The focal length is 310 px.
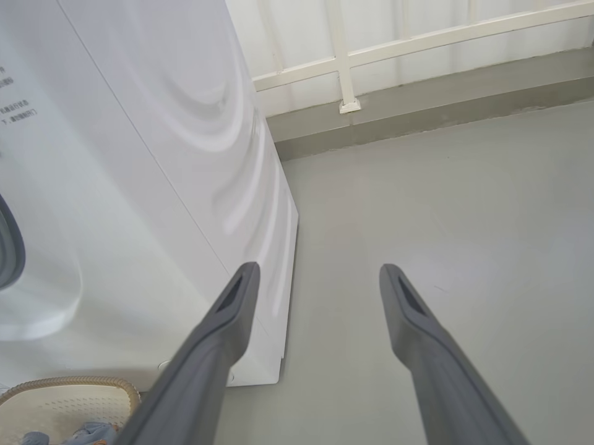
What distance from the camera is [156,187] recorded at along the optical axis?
0.269 meters

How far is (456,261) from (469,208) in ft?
0.496

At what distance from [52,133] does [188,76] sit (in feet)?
0.588

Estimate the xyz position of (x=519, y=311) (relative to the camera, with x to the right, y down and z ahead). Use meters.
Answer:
(0.339, 0.137, 0.442)

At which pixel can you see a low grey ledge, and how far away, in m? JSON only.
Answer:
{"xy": [471, 93], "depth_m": 0.859}

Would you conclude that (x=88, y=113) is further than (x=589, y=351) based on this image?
No

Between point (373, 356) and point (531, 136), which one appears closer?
point (373, 356)

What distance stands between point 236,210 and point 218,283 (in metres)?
0.112

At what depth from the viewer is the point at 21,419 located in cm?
46.6

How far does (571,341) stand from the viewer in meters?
0.389

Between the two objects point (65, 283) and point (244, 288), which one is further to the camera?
point (65, 283)

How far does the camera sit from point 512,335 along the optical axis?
16.54 inches

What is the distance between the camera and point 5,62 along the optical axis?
0.176 metres

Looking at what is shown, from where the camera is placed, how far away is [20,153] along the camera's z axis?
0.216m

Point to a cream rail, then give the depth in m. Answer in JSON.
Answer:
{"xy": [440, 38], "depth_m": 0.850}

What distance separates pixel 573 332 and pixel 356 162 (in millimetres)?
628

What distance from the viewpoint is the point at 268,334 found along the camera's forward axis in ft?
1.503

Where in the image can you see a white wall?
(440, 13)

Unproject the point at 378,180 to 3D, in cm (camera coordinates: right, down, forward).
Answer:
(21.7, -11.2, 79.6)

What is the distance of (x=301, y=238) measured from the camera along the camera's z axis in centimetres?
71.9
